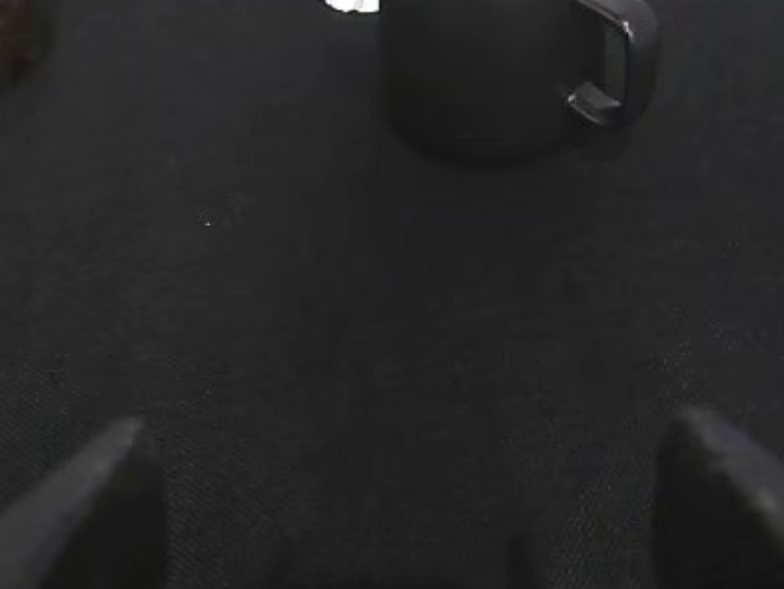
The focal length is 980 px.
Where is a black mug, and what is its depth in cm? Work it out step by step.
Location: (499, 0)
Edges: (380, 3), (645, 3)
Apparent size = 645 - 380 = 265 px
Real size ≈ 8.3 cm
Distance from the camera = focal length × real size / apparent size = 980 × 8.3 / 265 = 30.7 cm
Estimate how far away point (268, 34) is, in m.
0.386
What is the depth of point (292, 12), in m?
0.393
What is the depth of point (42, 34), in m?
0.396
